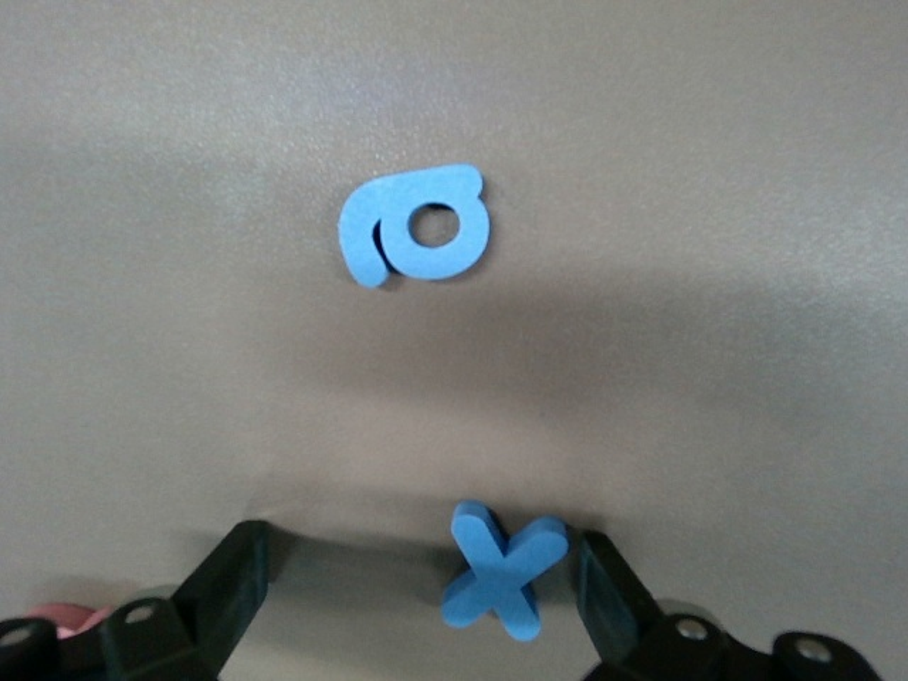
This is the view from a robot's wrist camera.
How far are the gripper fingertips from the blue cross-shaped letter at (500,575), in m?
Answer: 0.036
